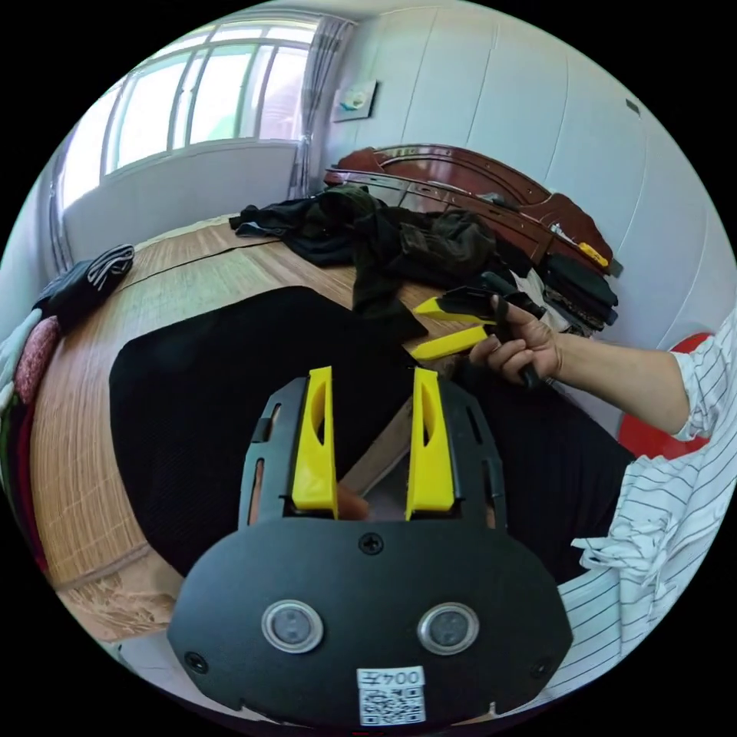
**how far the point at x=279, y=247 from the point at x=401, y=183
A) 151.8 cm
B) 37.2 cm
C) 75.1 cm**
A)

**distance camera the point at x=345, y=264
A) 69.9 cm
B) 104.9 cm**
A)

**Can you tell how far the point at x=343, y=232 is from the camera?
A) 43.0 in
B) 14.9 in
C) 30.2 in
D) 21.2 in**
C)

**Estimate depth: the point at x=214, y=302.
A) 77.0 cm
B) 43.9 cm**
B)

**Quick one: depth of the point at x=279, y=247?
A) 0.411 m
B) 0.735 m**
B)

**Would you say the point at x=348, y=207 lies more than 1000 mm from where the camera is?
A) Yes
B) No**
B)

